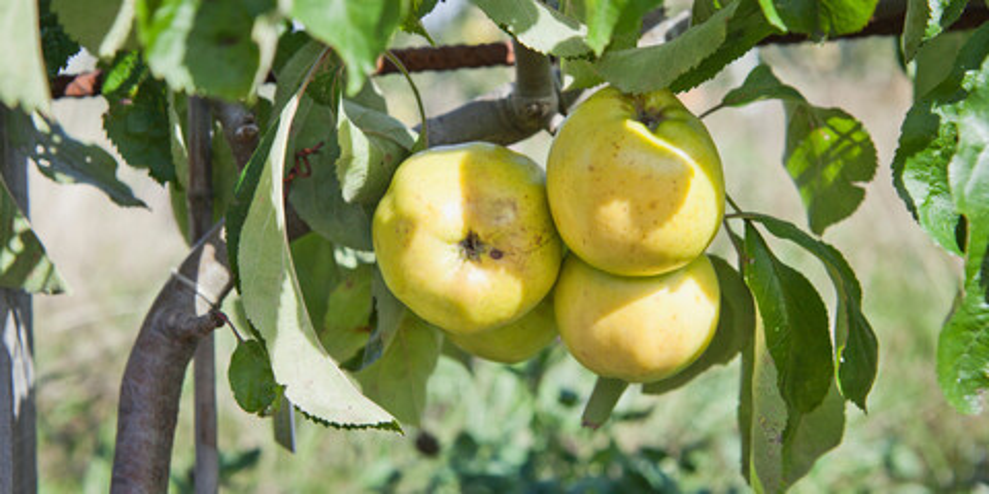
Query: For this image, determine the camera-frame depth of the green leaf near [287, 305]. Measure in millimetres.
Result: The green leaf near [287, 305] sits about 559 mm away.
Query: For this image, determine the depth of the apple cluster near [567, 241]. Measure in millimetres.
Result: The apple cluster near [567, 241] sits about 591 mm away.
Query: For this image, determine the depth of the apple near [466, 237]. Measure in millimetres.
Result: The apple near [466, 237] sits about 592 mm away.
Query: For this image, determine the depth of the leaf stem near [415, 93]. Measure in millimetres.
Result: The leaf stem near [415, 93] sits about 633 mm away.
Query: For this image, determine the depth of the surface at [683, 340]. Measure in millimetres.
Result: The surface at [683, 340] sits about 608 mm away.
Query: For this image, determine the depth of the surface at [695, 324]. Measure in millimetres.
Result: The surface at [695, 324] sits about 608 mm away.
